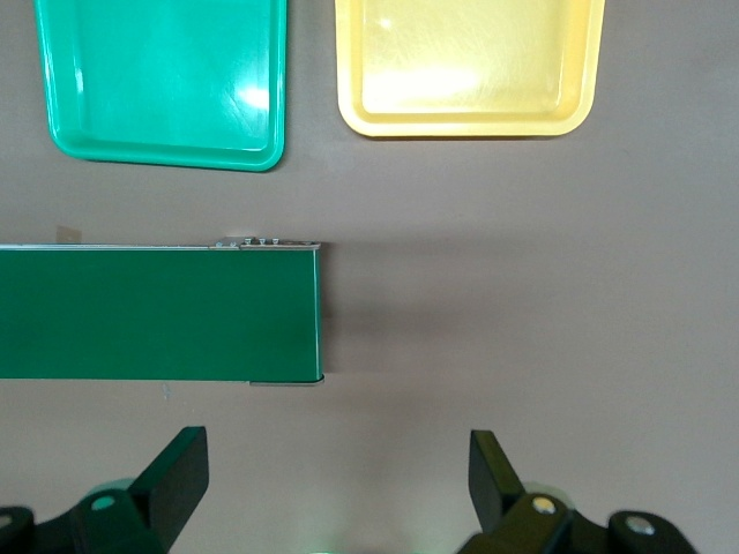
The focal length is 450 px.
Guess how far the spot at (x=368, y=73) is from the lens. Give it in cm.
47.9
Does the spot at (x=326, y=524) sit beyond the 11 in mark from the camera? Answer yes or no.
yes
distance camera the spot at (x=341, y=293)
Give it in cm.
54.4
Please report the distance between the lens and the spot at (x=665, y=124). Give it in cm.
49.1
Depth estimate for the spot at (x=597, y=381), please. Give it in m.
0.571
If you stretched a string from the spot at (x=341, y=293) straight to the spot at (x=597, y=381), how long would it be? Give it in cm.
34.7
